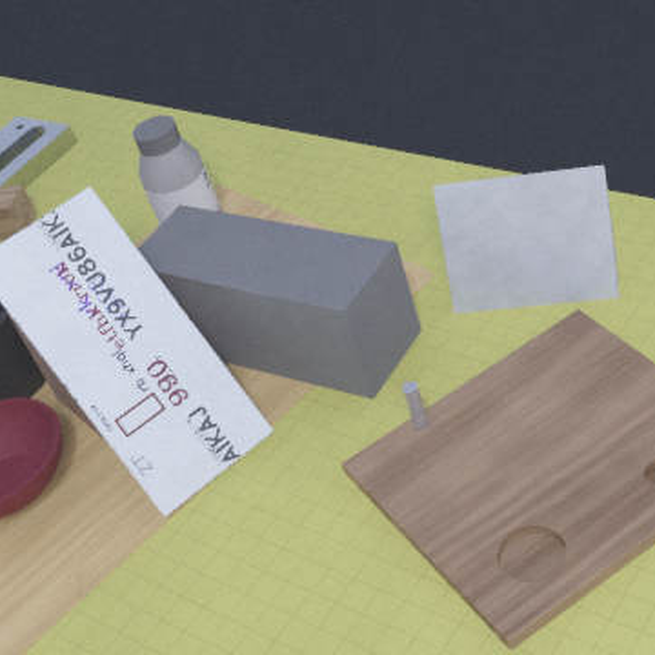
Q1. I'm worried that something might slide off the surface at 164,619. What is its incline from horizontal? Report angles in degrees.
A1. 0°

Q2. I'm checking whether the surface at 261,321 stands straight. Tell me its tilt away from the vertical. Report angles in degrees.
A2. 0°

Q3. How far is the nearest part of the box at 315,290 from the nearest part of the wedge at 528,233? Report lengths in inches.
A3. 0.9in

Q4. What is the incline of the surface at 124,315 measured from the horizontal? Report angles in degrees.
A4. 50°

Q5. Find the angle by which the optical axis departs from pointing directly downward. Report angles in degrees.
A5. 50°

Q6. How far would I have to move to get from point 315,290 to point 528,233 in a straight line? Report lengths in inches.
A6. 5.4in

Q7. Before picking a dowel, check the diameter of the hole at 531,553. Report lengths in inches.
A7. 1.4in

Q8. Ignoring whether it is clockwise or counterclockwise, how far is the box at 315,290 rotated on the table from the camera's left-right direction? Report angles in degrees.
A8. 32°

